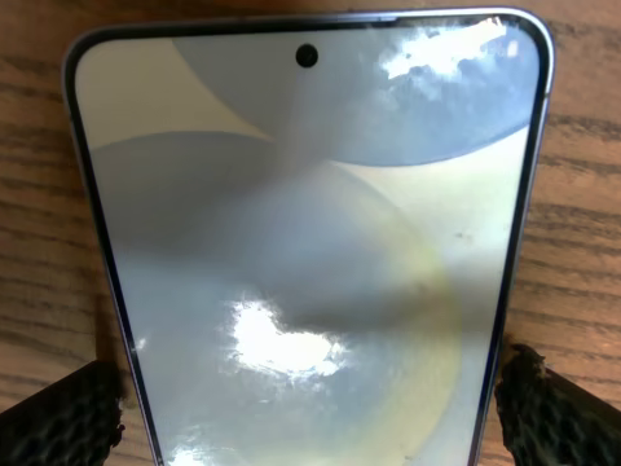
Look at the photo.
What depth would a depth sensor at the camera report for the phone at x=309, y=401?
Answer:
95 mm from the camera.
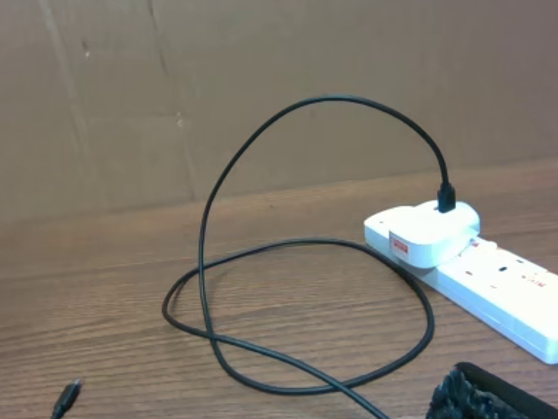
What depth would a depth sensor at the camera report for the brown cardboard wall at x=200, y=75?
Answer:
585 mm from the camera.
